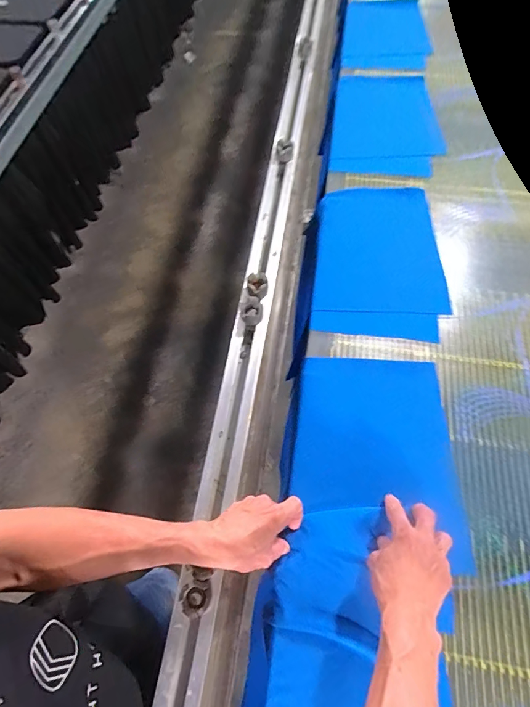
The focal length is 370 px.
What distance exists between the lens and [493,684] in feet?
1.381

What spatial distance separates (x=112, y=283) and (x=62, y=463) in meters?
0.827

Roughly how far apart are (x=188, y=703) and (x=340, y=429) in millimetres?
374

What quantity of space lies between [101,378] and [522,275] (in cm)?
132.2

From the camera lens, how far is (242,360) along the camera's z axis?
59.6cm

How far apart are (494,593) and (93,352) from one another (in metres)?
1.435

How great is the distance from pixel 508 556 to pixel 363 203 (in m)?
0.609

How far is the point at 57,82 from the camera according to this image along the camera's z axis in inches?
36.53

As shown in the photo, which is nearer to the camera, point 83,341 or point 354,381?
point 354,381

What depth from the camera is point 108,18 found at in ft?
3.523

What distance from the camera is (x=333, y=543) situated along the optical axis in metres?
0.483

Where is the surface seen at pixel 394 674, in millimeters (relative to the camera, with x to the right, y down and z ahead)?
(107, 266, 307)

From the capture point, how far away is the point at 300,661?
0.428m

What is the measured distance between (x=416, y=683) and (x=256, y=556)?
0.175 metres

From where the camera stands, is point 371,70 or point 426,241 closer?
point 426,241

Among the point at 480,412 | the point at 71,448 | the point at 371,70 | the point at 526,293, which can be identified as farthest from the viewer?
the point at 71,448

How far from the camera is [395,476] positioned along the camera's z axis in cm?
54.3

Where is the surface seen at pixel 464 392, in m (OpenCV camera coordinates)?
(0.301, 0.060, 0.581)

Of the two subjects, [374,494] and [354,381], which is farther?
[354,381]

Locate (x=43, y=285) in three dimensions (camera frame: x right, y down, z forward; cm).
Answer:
(-79.9, -24.2, 131.3)

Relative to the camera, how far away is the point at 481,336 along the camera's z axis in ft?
2.034

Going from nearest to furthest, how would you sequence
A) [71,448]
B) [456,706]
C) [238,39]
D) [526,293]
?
[456,706]
[526,293]
[71,448]
[238,39]

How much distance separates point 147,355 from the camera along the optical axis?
1.447 meters
